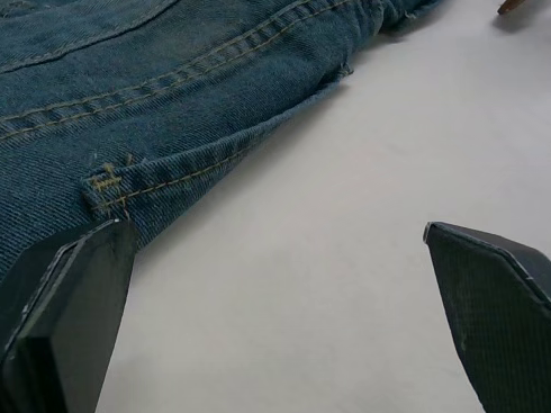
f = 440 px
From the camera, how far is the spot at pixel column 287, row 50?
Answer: 8.2 in.
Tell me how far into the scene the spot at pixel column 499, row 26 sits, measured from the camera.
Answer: 12.0 in.
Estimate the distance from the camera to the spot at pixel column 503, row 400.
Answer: 2.9 in.
